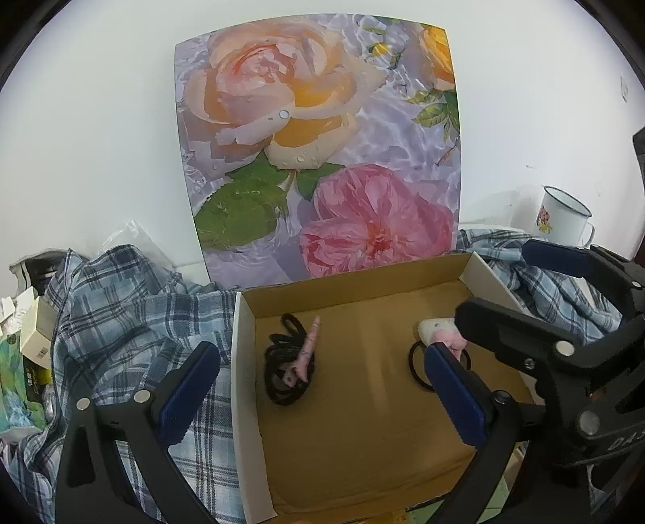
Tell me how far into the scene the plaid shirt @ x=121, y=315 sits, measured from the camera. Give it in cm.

20

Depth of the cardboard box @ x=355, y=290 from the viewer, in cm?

23

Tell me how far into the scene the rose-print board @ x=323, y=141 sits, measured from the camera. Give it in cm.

21

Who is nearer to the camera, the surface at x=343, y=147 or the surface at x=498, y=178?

surface at x=343, y=147

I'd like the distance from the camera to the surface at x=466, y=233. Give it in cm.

29

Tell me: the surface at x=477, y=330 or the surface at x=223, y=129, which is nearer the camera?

surface at x=477, y=330

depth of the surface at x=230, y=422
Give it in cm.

16

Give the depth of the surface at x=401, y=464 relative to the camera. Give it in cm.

13

